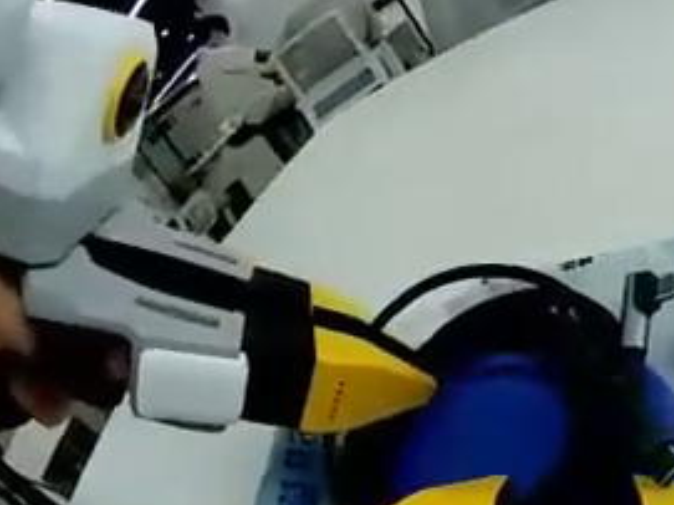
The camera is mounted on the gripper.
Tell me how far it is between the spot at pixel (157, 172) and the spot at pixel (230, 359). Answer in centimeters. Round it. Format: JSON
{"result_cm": 548}
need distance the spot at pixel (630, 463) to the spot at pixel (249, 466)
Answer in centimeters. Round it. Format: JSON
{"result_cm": 23}
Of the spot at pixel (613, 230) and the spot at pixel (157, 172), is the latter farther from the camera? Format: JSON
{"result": true}
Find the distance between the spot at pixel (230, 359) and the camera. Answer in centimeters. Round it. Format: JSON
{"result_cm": 14}
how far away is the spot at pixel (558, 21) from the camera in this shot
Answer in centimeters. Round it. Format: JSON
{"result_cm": 54}
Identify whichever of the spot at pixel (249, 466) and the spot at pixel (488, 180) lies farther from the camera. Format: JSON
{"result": "spot at pixel (488, 180)"}
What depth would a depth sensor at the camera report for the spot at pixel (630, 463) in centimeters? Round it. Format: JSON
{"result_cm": 10}
